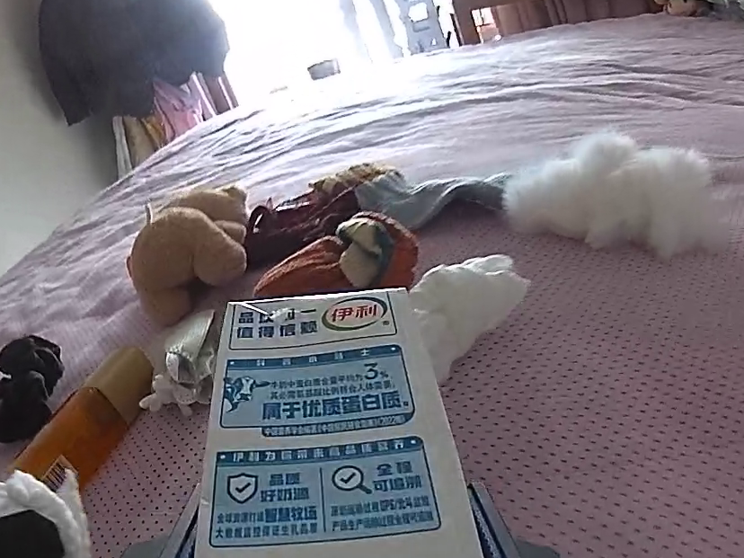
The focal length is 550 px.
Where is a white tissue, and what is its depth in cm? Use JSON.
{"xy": [465, 300], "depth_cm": 21.6}
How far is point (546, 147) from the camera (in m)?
0.421
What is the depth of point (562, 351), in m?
0.213
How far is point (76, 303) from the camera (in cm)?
46.0
